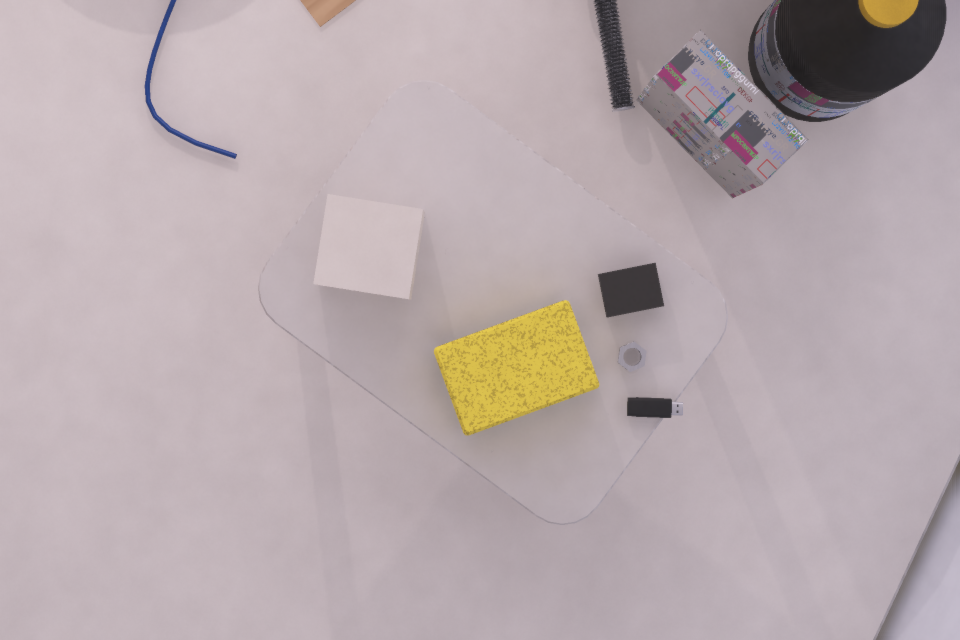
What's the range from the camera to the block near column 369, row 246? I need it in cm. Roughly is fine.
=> About 152 centimetres.
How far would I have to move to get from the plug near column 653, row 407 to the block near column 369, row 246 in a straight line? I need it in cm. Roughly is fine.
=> About 20 centimetres.
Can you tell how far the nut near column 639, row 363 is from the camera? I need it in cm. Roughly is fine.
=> About 156 centimetres.
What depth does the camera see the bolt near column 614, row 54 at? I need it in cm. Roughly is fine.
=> About 167 centimetres.
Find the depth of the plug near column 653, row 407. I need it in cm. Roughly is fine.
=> About 156 centimetres.
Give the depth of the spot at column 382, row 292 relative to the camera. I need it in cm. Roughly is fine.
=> About 152 centimetres.
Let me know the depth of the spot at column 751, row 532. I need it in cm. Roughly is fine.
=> About 169 centimetres.
